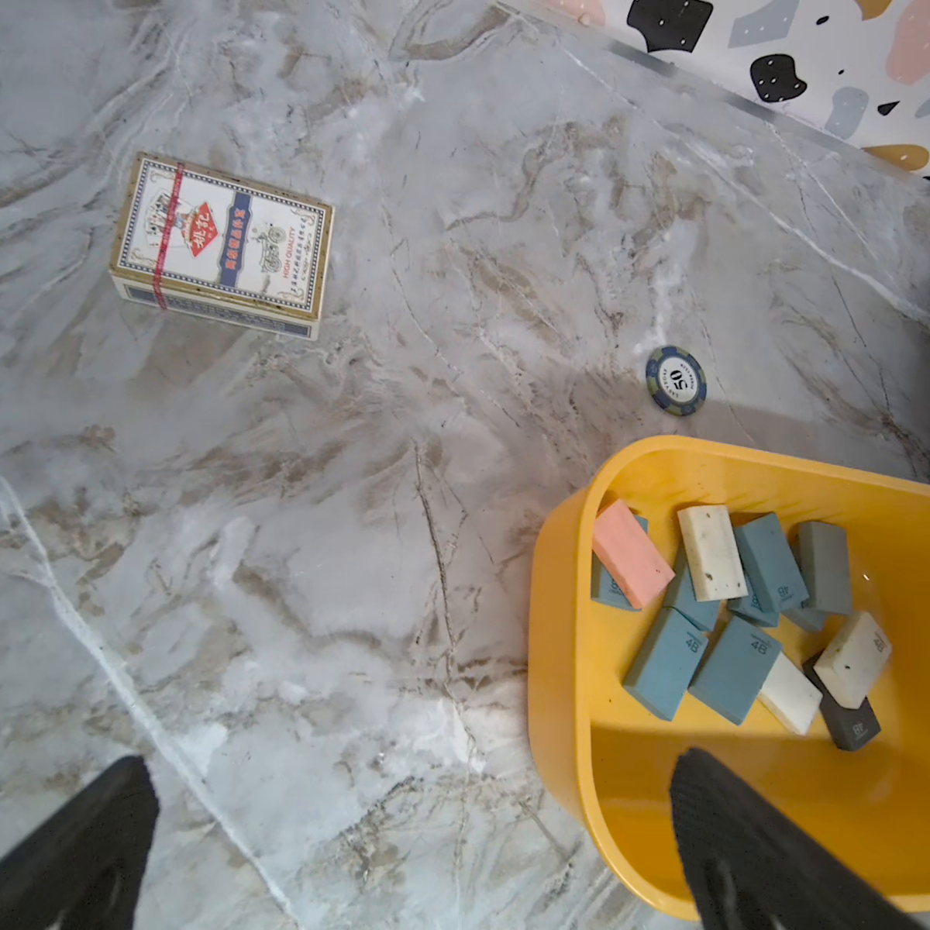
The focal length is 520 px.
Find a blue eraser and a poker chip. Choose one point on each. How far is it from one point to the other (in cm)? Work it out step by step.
Blue eraser: at (739, 663), depth ≈ 25.6 cm
Poker chip: at (677, 379), depth ≈ 30.3 cm
Offset across the image ≈ 13.9 cm
Depth offset = 30.3 − 25.6 = 4.7 cm
Straight-line distance = √(offset across the image² + depth offset²) = √(13.9² + 4.7²) = 14.7 cm
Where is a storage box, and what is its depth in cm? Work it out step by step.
Location: (222, 243)
Opposite edges: (208, 318), (240, 179)
Size in pixels = √((240 − 208)² + (318 − 179)²) = 143 px
True size ≈ 6.2 cm
Distance from the camera = focal length × true size / size in pixels = 520 × 6.2 / 143 = 22.5 cm
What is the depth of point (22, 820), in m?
0.19
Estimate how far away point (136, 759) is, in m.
0.09
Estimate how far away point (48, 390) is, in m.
0.22
